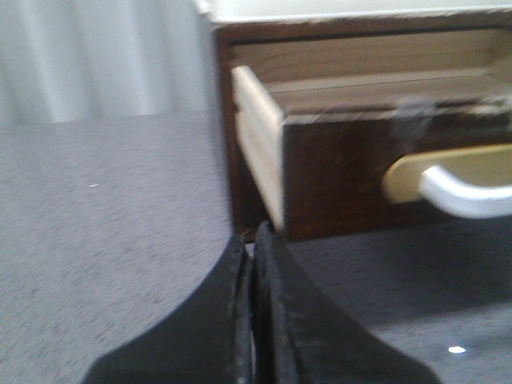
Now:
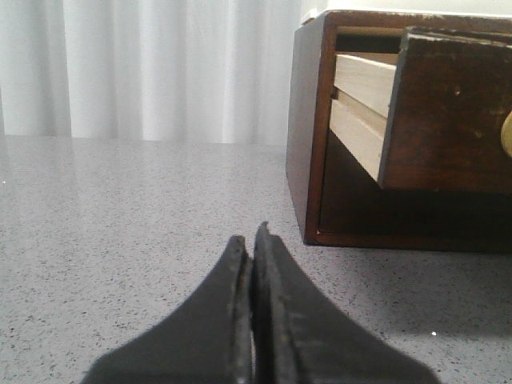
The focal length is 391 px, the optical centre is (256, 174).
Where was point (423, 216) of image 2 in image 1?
hidden
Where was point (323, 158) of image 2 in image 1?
[239, 166]
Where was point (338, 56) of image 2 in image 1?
[234, 70]
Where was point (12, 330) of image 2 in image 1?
out of view
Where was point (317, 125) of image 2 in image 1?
[226, 135]
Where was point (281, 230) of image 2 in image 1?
[212, 228]
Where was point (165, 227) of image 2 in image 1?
[93, 248]
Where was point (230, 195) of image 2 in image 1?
[157, 190]
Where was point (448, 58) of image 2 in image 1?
[326, 132]
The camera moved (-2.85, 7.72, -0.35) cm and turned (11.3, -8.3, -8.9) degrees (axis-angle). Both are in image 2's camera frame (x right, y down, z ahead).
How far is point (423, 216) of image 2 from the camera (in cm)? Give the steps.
Same point in image 1: hidden, so can't triangulate
Depth by eye ≈ 36.4 cm
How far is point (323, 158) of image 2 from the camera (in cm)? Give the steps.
Same point in image 1: (239, 166)
Lens distortion: small
Without the rotation = (239, 166) rotated by (-11.3, 8.3, 8.9) degrees = (291, 246)
Shift in y = 246 − 158 = 88 px
Pixels from centre = 246 − 174 = 72 px
Depth = (focal length × move down − pixels from centre × move ahead) / shift = (391 × 7.72 − 72 × (-0.35)) / 88 = (3018.52 − (-25.2)) / 88 = 3043.72 / 88 = 34.6 cm
